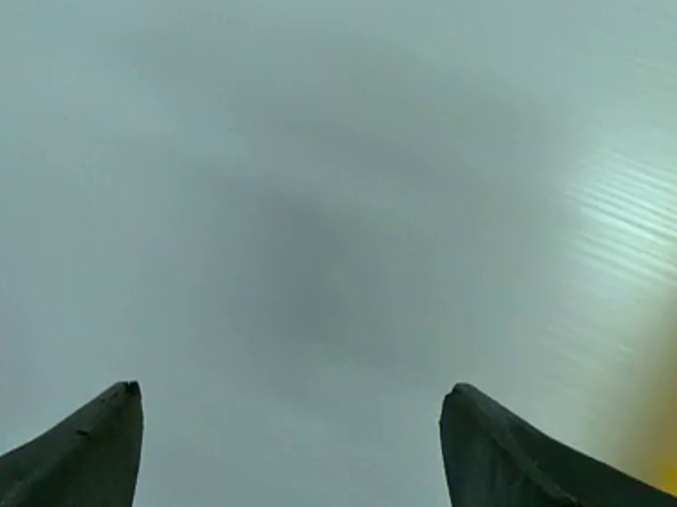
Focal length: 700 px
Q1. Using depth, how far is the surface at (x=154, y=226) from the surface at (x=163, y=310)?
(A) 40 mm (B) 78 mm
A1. A

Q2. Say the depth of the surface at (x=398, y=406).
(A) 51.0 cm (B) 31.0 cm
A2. B

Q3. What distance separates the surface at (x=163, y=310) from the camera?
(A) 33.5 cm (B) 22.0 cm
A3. A

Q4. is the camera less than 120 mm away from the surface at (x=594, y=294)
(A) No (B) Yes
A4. A

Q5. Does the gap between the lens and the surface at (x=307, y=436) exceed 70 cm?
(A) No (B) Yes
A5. A

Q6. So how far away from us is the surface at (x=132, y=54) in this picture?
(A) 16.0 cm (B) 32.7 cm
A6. B

